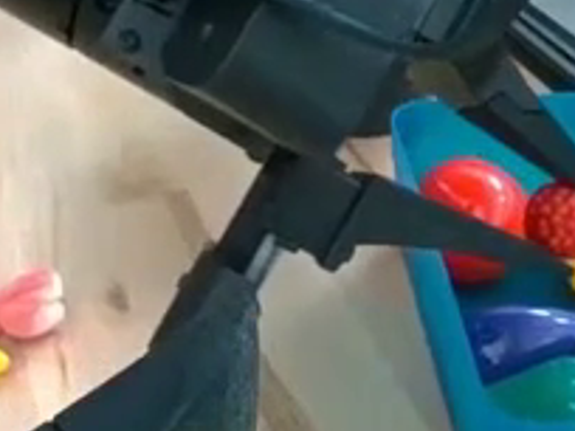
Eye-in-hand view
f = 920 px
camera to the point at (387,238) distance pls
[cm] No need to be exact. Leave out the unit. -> 25
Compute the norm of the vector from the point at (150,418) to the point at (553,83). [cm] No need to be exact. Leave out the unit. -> 50
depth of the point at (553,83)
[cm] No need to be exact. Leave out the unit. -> 53
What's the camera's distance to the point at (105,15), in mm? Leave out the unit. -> 238
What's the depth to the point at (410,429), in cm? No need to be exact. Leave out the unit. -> 34
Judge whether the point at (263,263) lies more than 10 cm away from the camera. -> Yes
